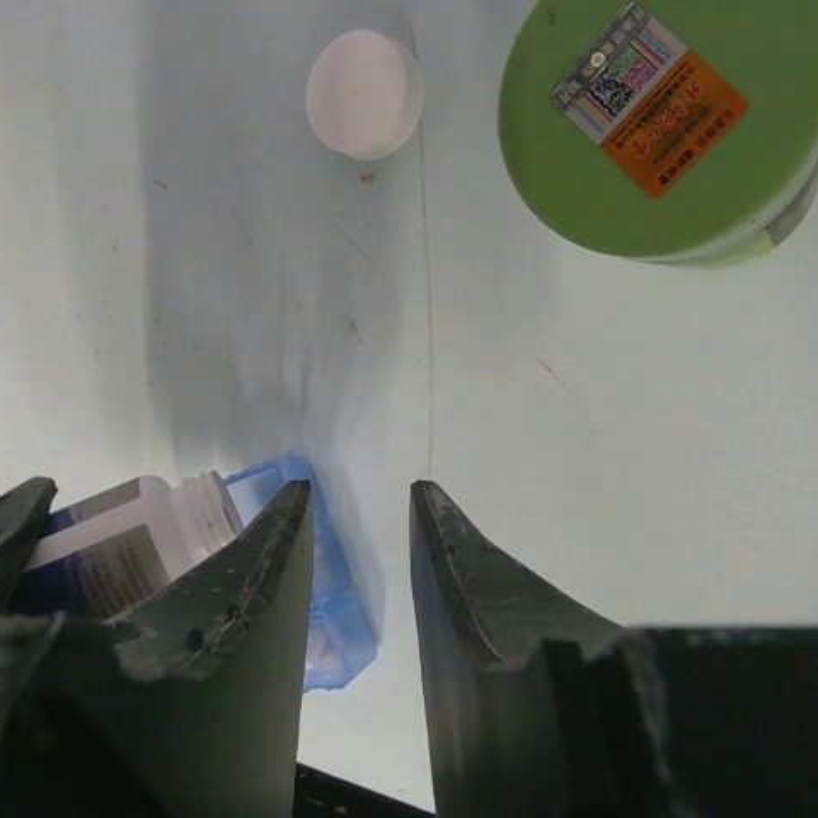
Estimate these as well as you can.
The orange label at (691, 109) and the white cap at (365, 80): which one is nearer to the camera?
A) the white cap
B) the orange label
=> B
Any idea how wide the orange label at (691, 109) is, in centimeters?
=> 1.2 centimeters
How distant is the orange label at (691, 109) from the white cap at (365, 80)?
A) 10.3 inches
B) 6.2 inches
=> B
